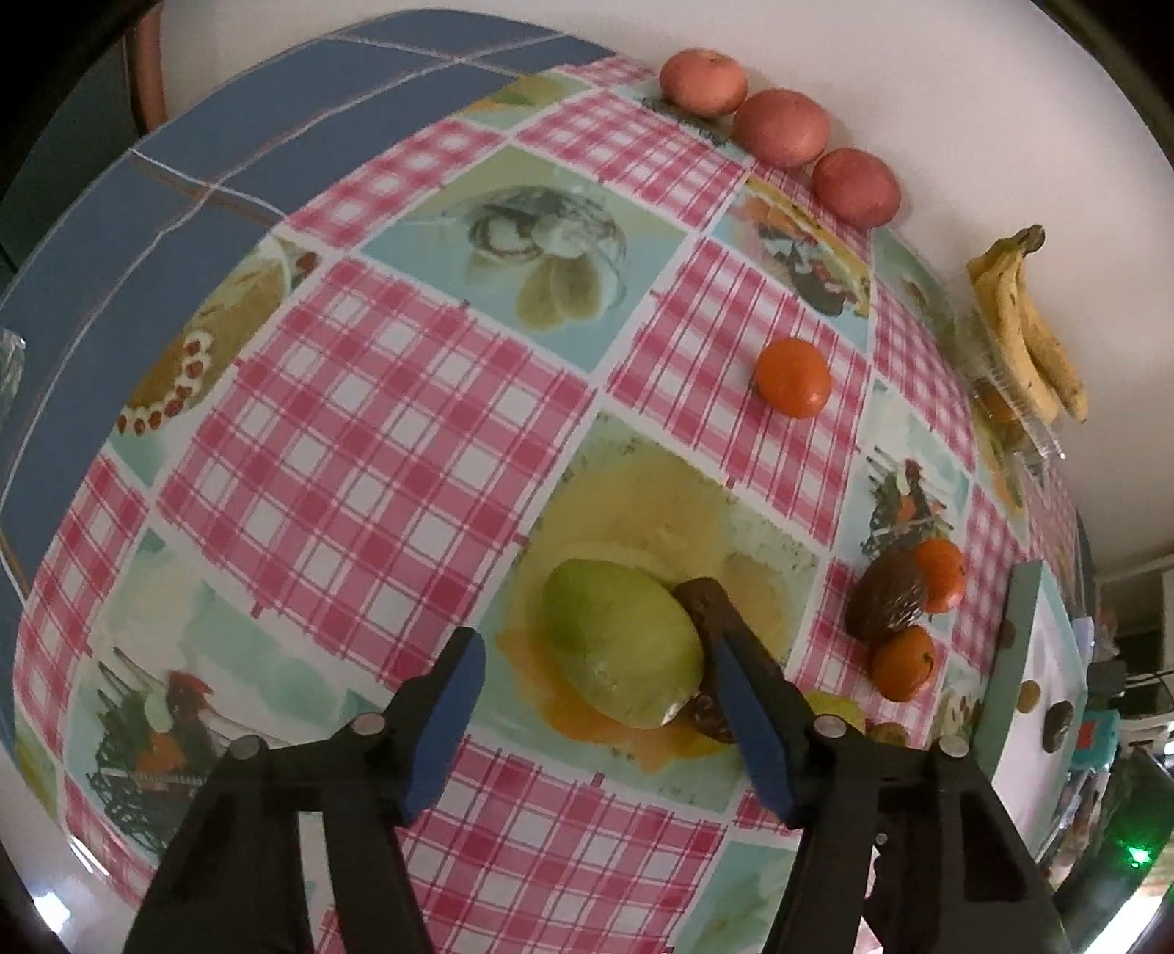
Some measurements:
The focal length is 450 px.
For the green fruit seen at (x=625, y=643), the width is 0.036 meters.
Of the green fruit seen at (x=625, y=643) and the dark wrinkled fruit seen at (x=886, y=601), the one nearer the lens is the green fruit.
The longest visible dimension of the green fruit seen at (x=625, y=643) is 0.051 meters.
